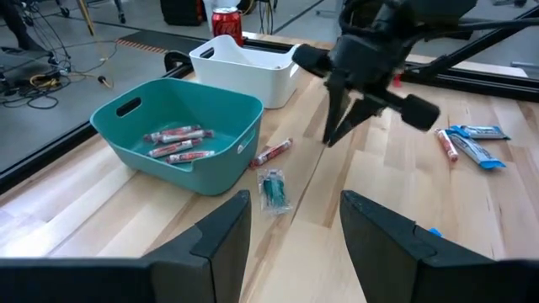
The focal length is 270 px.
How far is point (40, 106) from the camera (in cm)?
214.3
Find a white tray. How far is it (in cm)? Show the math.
Location: (255, 72)
Edges: (192, 63), (296, 79)
Span in pixels = sqrt((296 - 192)^2 + (79 - 63)^2) = 105 px
Actual span ≈ 19.4 cm
Depth = focal length * actual span / span in pixels = 270 * 19.4 / 105 = 49.9 cm
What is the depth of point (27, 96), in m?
2.260
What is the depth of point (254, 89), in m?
0.487
